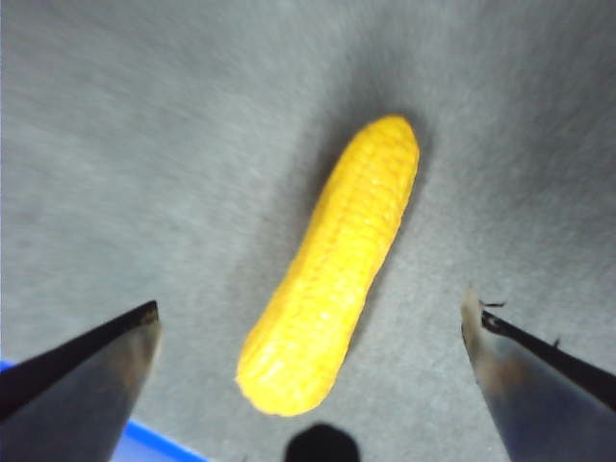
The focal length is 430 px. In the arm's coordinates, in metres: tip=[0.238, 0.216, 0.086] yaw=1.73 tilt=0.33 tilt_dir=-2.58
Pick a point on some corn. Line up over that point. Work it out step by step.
Corn: at (332, 265)
Spot straight below the gripper: (325, 292)
Error right in the picture ≈ 0.003 m
Error up in the picture ≈ 0.010 m
Picture right, in the arm's axes = (cos(yaw), sin(yaw)) = (cos(1.73), sin(1.73)) = (-0.159, 0.987)
Picture up, in the arm's axes = (-sin(yaw), cos(yaw)) = (-0.987, -0.159)
Move = error right × picture right + error up × picture up = 0.003 × (-0.159, 0.987) + 0.010 × (-0.987, -0.159) = (-0.010, 0.001) m
Goal = tip + move = (0.238, 0.216) + (-0.010, 0.001) = (0.228, 0.217) m
Distance to move = √((-0.010)² + 0.001²) = 0.010 m
Lined up before moving (within 0.02 m)? 0.010 < 0.02, so yes
